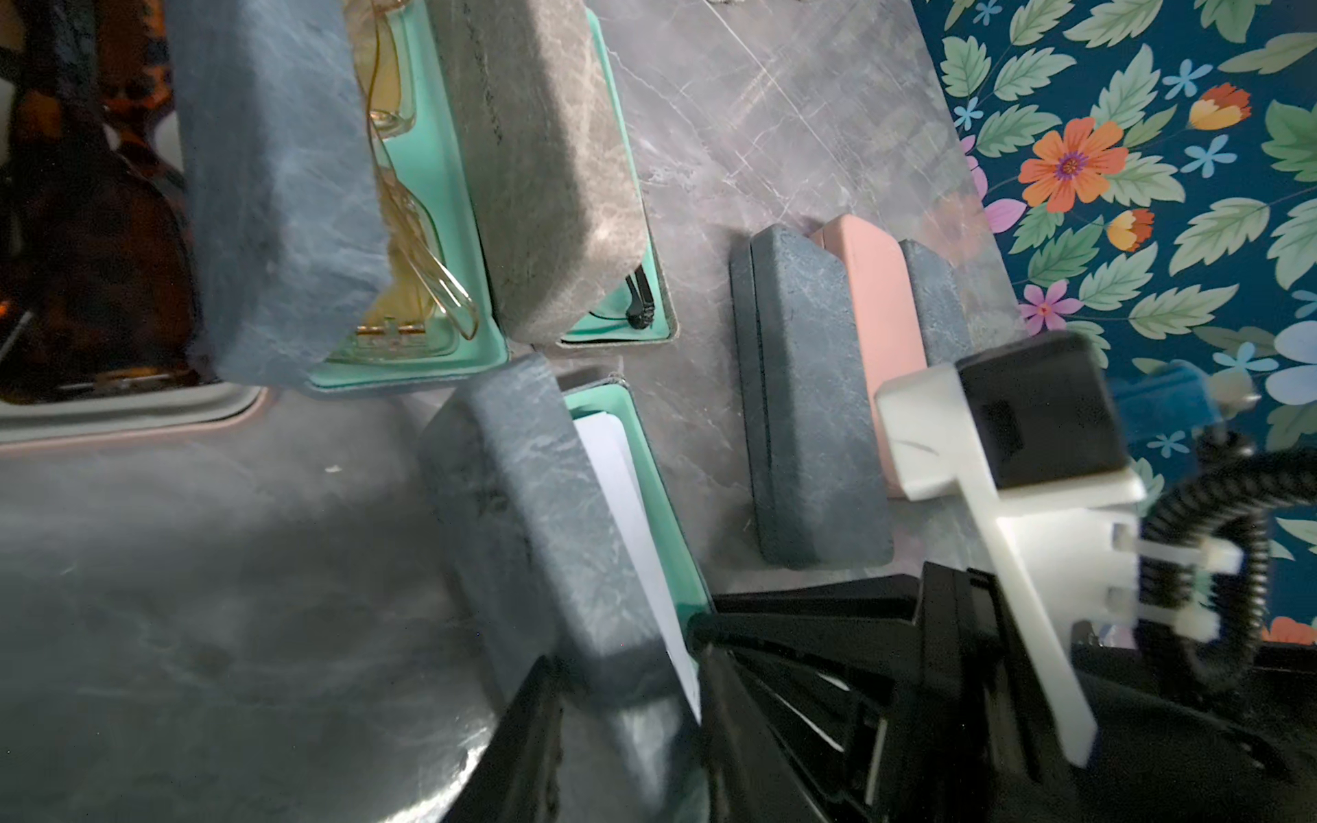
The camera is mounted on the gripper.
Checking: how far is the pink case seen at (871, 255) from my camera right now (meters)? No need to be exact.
I'd estimate 0.29 m.
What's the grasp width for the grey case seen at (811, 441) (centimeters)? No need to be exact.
Probably around 7 cm.
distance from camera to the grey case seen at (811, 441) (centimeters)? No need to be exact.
Depth: 21 cm.
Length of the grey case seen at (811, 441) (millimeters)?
Roughly 156 mm at its longest.
